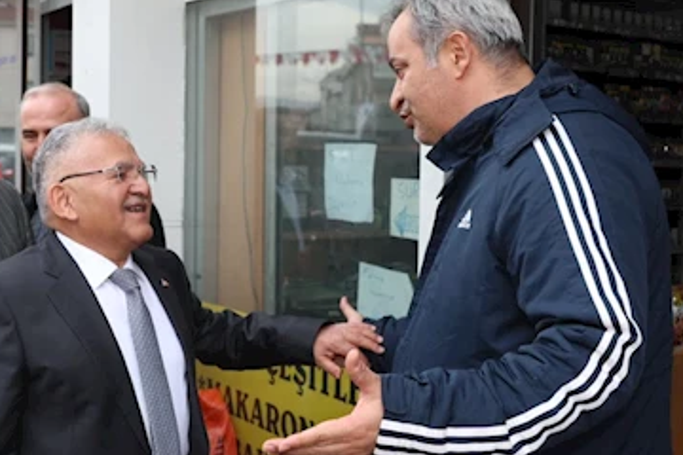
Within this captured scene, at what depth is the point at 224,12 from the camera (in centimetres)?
426

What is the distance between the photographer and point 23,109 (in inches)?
144

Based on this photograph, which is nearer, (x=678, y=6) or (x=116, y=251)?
(x=116, y=251)

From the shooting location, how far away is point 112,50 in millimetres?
4201

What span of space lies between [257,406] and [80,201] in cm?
185

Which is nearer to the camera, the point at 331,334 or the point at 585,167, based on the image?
the point at 585,167

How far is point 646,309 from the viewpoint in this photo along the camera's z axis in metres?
1.79

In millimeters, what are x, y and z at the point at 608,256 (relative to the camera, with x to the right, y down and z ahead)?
(448, 49, 1751)

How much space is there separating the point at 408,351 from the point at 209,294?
97.1 inches

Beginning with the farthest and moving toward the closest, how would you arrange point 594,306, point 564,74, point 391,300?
point 391,300 → point 564,74 → point 594,306

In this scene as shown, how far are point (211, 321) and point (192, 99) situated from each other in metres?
1.84

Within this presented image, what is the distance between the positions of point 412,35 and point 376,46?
140 cm

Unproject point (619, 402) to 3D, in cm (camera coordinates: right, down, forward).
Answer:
(47, 30, 176)

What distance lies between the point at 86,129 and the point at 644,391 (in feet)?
4.36

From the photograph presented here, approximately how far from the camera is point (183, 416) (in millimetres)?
2442

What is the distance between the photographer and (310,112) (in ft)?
12.6

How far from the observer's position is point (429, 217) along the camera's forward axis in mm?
3154

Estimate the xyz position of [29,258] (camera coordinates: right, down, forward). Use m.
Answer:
(-0.69, 0.07, 2.26)

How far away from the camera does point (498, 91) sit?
2.08 metres

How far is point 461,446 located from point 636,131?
73cm

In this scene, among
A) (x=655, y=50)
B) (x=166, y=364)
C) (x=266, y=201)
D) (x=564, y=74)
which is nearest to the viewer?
(x=564, y=74)

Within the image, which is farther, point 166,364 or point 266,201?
point 266,201

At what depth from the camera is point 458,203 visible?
84.4 inches
